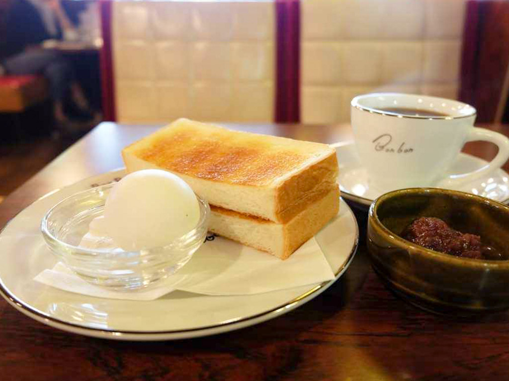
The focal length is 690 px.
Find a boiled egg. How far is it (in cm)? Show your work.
Location: (149, 210)
Opposite edges: (100, 224), (196, 197)
Size in the image = √((196 − 100)² + (224 − 197)²) = 100 px
True size ≈ 5.1 cm
Depth = focal length × true size / size in the image = 690 × 5.1 / 100 = 35.2 cm
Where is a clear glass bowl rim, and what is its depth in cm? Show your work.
Location: (109, 251)
Opposite edges: (41, 228), (206, 227)
Size in the image = √((206 − 41)² + (228 − 227)²) = 165 px
True size ≈ 8.1 cm
Depth = focal length × true size / size in the image = 690 × 8.1 / 165 = 33.9 cm
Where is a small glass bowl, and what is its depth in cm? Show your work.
Location: (117, 260)
Opposite edges: (41, 229), (187, 260)
Size in the image = √((187 − 41)² + (260 − 229)²) = 149 px
True size ≈ 7.2 cm
Depth = focal length × true size / size in the image = 690 × 7.2 / 149 = 33.3 cm
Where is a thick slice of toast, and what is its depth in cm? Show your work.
Location: (239, 167)
Opposite edges: (125, 148), (334, 186)
Size in the image = √((334 − 125)² + (186 − 148)²) = 212 px
True size ≈ 12.3 cm
Depth = focal length × true size / size in the image = 690 × 12.3 / 212 = 40.0 cm
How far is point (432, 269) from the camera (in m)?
0.311
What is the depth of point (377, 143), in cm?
44.5
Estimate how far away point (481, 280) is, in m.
0.306
